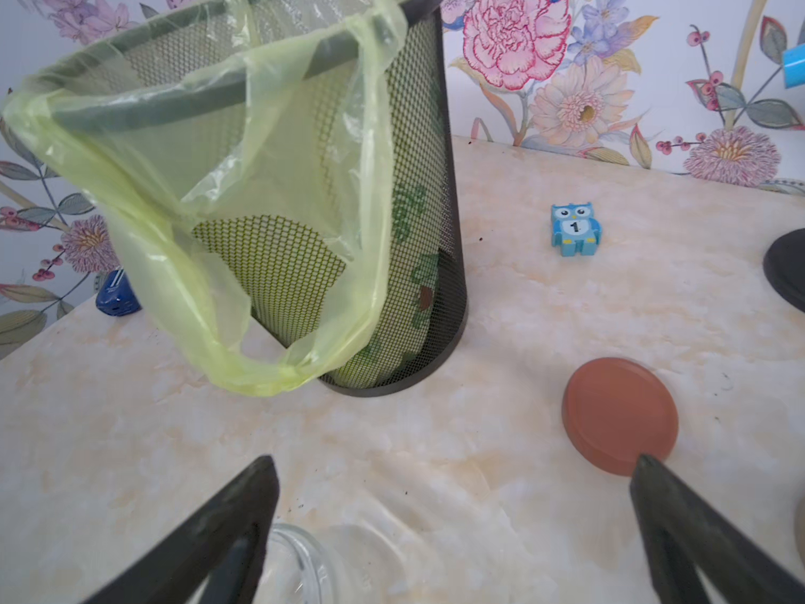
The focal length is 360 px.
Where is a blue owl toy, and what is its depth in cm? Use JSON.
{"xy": [573, 223], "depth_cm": 42.0}
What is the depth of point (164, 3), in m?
0.53
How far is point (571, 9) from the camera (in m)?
0.42
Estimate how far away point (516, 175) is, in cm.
53.3
